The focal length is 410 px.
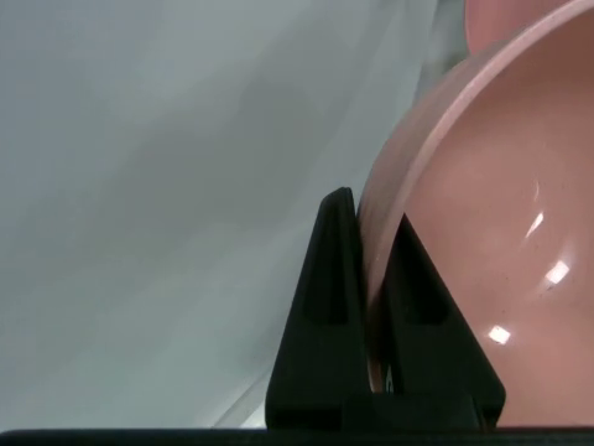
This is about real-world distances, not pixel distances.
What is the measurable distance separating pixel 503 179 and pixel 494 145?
1.5 cm

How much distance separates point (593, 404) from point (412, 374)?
0.413ft

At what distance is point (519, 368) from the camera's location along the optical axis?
151mm

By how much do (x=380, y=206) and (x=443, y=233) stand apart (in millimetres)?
60

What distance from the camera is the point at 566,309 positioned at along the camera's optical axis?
155mm

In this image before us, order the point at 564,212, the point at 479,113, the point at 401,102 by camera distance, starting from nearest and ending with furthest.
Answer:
the point at 479,113 → the point at 564,212 → the point at 401,102

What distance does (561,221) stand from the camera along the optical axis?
15.1 centimetres

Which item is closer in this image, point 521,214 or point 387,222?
point 387,222

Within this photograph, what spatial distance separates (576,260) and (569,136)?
52mm

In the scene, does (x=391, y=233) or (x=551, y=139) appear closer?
(x=391, y=233)

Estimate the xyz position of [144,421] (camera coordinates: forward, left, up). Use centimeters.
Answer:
(26.7, 9.7, -12.7)

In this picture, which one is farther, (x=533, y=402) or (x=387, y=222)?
(x=533, y=402)

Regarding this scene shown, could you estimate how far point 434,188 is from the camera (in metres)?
0.134

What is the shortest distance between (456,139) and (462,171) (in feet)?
0.043

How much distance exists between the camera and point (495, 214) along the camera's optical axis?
14.7cm

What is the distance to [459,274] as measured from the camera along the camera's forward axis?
14.9cm

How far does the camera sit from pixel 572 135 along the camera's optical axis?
0.444ft

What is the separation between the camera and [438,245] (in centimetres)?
14.2

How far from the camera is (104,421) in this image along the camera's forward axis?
233mm

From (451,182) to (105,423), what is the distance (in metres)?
0.225

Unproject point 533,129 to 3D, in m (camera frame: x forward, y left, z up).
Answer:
(0.134, -0.082, 0.032)

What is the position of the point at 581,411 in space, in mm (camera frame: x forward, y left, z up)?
(142, -107, -71)

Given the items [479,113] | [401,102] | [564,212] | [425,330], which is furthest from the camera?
[401,102]
